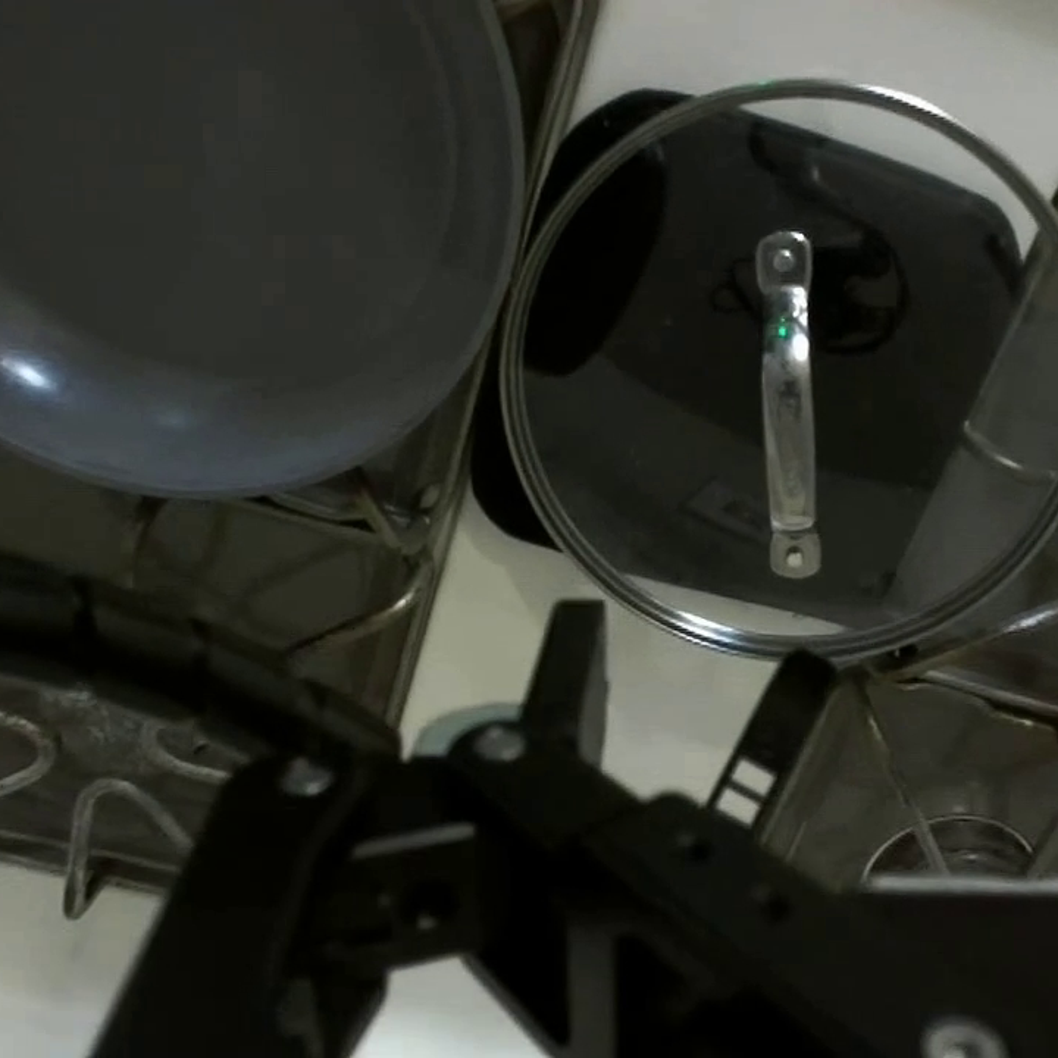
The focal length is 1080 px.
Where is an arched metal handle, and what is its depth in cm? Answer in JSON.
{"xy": [785, 259], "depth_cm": 37.5}
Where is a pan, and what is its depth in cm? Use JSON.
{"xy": [146, 210], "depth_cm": 33.6}
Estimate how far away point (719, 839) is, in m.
0.09
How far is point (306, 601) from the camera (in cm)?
45.1
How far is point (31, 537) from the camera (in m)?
0.42
